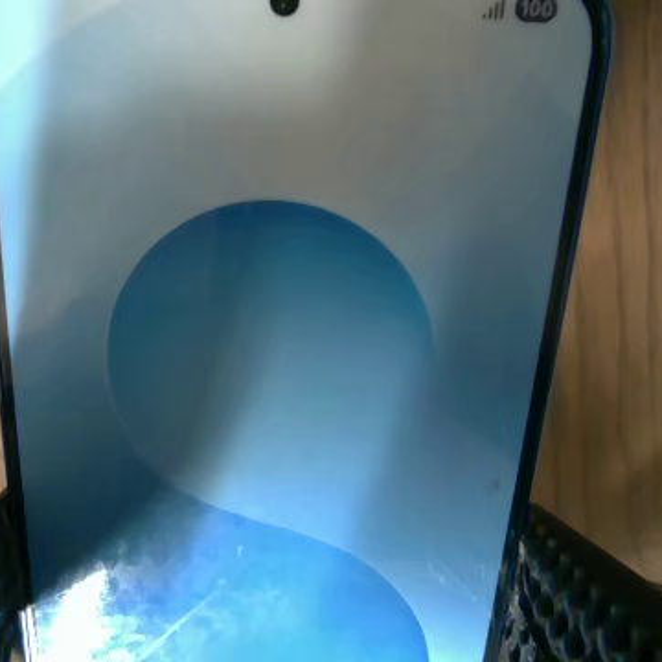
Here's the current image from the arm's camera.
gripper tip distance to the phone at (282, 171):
58 millimetres
